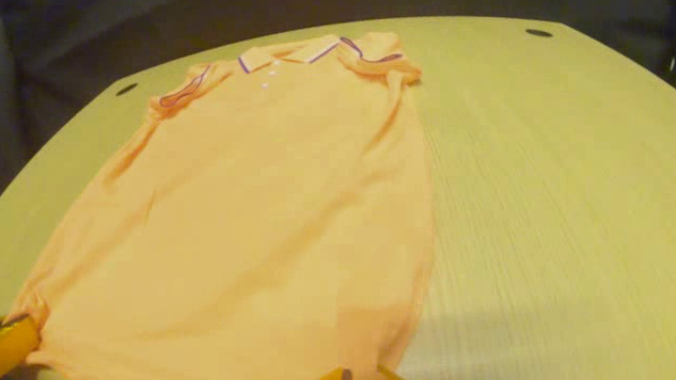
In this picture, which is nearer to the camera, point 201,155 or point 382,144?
point 382,144

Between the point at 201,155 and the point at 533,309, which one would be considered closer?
the point at 533,309

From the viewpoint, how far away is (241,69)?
0.485m

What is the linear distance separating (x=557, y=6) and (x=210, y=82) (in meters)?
0.762

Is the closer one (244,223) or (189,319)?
(189,319)

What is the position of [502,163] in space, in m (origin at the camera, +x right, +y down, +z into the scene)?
(0.125, -0.026, 0.240)

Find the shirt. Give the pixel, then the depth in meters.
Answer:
(248, 230), 0.225 meters

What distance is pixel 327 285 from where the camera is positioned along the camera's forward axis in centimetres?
18.4

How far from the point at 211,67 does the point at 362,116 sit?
302 mm

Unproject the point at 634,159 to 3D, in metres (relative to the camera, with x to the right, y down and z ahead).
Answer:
(0.267, -0.043, 0.221)

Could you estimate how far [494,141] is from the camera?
0.263m

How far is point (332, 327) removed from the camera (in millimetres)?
163

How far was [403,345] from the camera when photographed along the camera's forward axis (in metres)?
0.149

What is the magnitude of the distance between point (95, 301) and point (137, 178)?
152mm

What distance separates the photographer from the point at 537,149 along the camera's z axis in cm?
24.7

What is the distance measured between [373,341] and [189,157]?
258 mm

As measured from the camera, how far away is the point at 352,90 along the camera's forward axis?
1.185 feet

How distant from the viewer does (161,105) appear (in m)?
0.390
